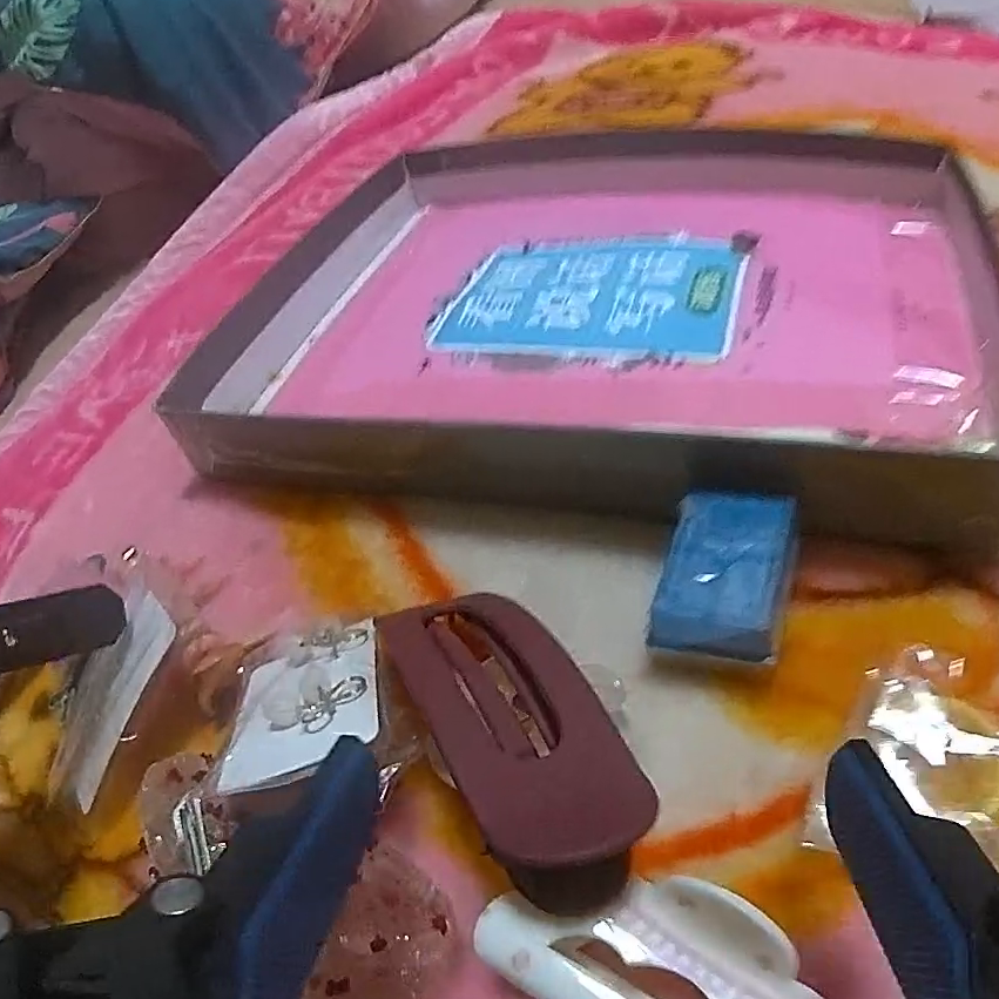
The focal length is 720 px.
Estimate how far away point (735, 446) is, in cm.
17.6
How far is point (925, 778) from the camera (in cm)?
13.9
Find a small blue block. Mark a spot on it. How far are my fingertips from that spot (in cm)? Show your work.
Where the fingertips would meet: at (607, 764), depth ≈ 12.9 cm
Small blue block: at (723, 586), depth ≈ 16.9 cm
Ahead = object depth - fingertip depth = 16.9 - 12.9 = 4.0 cm
Right of the fingertips ≈ 2.8 cm
Down from the fingertips ≈ -3.2 cm
Straight-line distance = √(ahead² + right² + down²) = √(4.0² + 2.8² + (-3.2)²) = 5.8 cm
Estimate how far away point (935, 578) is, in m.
0.187
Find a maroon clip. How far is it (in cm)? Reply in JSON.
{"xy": [560, 798], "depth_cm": 11.7}
